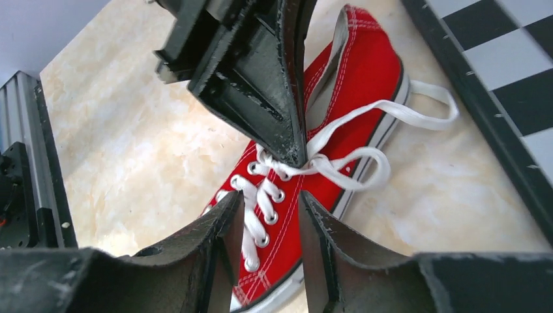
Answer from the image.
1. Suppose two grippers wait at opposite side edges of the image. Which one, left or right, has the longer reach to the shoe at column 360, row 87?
left
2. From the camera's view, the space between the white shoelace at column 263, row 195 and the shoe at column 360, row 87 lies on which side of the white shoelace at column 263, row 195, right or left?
right
